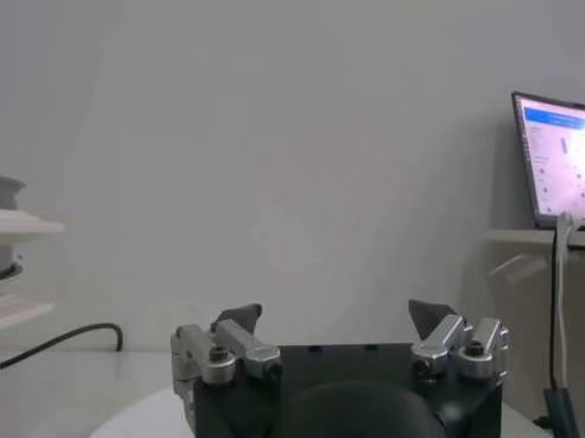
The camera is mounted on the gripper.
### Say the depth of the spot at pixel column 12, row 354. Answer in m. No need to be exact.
0.55 m

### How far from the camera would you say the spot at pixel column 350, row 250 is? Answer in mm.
631 mm

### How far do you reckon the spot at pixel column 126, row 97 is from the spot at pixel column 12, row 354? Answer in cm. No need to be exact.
38 cm

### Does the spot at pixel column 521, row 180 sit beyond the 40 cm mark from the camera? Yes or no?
yes

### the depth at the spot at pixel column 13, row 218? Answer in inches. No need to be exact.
11 in

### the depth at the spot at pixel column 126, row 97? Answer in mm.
584 mm

